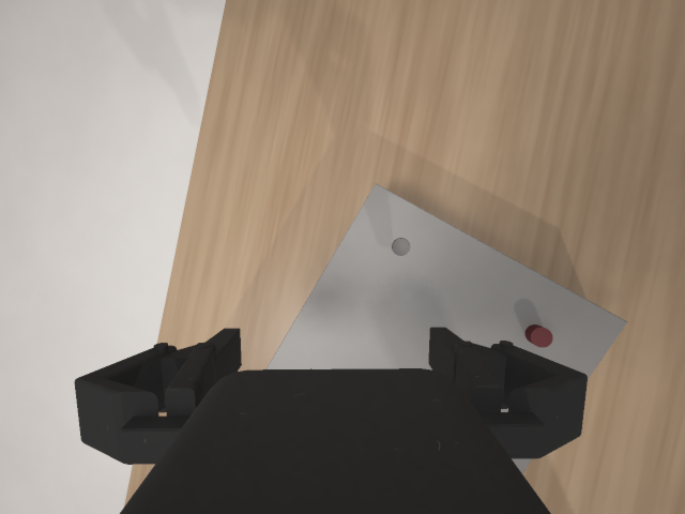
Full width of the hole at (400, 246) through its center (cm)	1.0 centimetres
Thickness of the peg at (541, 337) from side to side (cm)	1.0 centimetres
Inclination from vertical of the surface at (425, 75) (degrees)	90 degrees
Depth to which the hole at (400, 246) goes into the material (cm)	0.7 centimetres
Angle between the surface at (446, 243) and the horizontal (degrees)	0 degrees
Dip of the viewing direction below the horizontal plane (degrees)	79 degrees
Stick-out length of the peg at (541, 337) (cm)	0.8 centimetres
